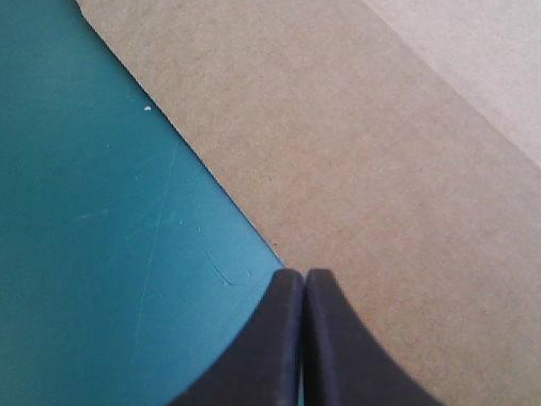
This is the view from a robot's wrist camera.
### How far is the teal-green cover at [75, 259] to pixel [254, 78]?
114 millimetres

### Find the depth of pixel [354, 211].
228 millimetres

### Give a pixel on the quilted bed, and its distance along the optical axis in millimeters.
no quilted bed visible

### Depth estimate for pixel [194, 103], please.
253 millimetres

